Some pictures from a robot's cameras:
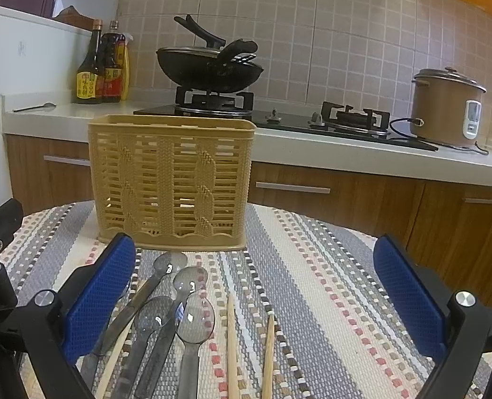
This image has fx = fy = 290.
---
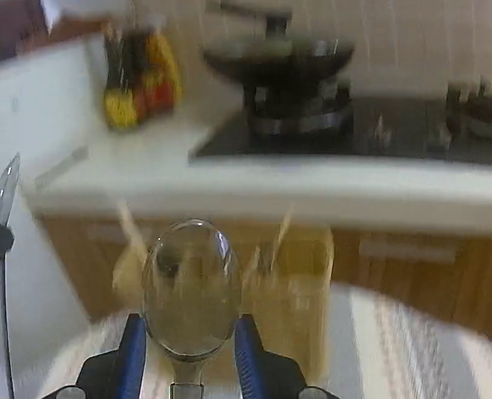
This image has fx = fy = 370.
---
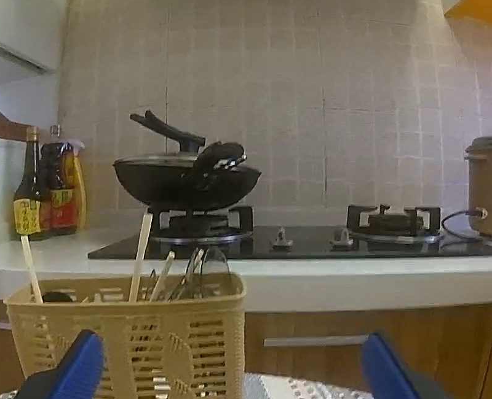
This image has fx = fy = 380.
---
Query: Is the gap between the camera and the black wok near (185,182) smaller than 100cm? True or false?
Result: True.
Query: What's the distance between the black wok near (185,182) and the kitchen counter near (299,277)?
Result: 29.8cm.
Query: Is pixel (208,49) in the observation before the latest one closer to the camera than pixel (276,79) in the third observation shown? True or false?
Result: True.
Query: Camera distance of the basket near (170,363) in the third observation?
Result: 24.8cm.
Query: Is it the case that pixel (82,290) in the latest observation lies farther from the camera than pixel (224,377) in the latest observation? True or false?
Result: True.
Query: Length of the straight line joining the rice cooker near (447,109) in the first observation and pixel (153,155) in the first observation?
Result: 88.3cm.
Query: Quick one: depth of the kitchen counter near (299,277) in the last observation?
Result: 46.9cm.
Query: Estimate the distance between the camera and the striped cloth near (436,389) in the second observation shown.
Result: 30.2cm.
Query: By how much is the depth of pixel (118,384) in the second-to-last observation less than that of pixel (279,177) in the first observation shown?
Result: 46.7cm.
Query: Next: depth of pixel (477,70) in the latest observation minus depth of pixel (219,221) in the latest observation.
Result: 25.4cm.
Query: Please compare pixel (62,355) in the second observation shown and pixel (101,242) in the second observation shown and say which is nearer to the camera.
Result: Pixel (62,355) in the second observation shown.
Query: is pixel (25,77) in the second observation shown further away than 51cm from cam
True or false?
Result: True.
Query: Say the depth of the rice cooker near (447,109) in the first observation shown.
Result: 72.6cm.
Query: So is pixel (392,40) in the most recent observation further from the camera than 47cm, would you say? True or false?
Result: True.
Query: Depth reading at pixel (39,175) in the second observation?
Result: 70.5cm.
